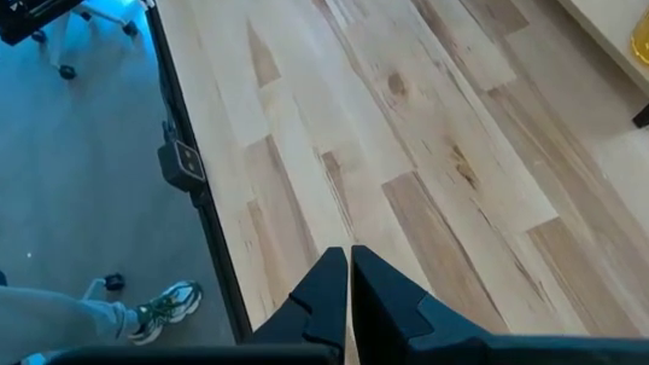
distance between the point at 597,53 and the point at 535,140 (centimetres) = 11.1
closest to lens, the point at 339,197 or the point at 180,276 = point at 339,197
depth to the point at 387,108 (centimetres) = 44.3
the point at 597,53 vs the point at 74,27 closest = point at 597,53
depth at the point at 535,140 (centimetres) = 39.0
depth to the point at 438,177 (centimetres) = 40.3
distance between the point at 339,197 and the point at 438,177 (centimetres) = 10.4
